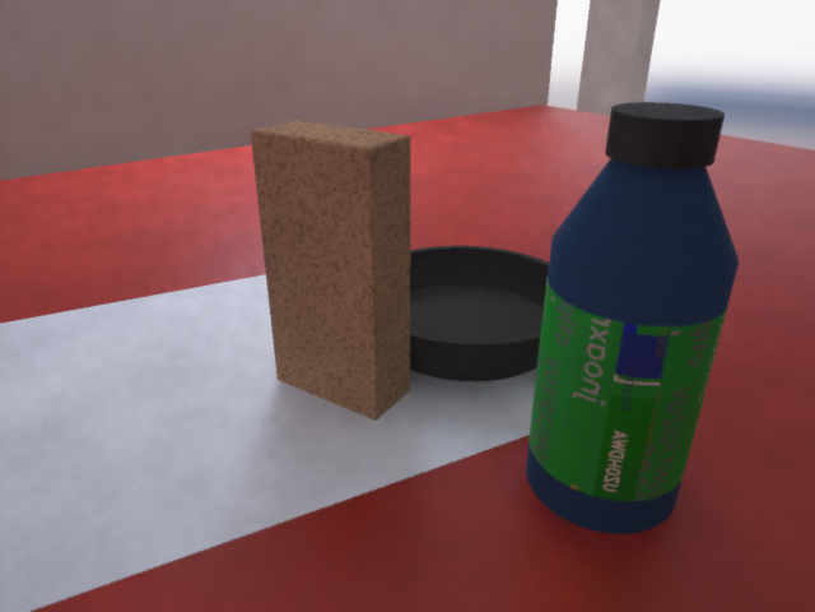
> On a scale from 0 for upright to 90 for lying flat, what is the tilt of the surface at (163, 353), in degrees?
90
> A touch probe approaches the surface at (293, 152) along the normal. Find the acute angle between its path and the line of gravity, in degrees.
90
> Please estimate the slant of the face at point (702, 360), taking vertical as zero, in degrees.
1
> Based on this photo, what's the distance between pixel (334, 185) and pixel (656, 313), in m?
0.12
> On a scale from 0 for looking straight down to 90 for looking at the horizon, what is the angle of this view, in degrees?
63
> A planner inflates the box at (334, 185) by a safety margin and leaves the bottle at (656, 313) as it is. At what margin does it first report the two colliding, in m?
0.06
